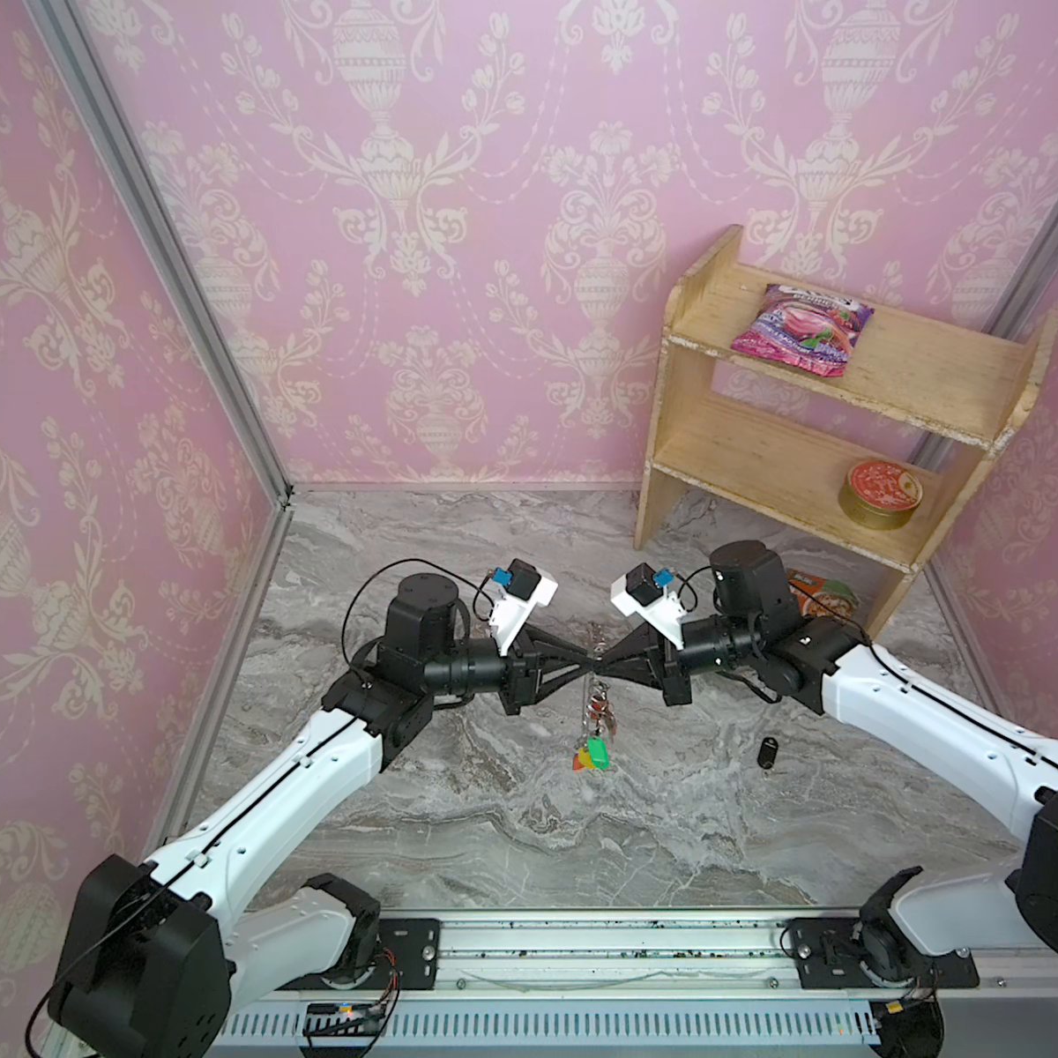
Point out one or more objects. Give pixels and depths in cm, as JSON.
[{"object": "right aluminium corner post", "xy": [1026, 293], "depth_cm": 93.4}, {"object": "aluminium corner frame post", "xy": [159, 213], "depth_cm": 86.6}, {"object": "green orange food packet", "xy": [824, 596], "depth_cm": 105.4}, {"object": "pink snack packet", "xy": [815, 332], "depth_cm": 75.8}, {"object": "red round tin", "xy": [875, 495], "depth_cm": 87.6}, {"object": "wooden two-tier shelf", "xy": [976, 379], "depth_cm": 75.0}]
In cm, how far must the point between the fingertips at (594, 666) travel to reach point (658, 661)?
7.9
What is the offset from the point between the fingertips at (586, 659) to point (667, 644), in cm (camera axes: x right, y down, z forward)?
8.1, -2.5, -5.1
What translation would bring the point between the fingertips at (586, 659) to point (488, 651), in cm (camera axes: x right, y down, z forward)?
-10.3, -1.8, -6.0
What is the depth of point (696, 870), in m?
0.807
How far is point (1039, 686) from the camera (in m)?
0.946
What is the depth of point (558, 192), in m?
0.871
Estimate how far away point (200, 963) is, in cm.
40.2
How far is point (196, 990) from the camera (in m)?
0.408
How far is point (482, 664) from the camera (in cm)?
65.8
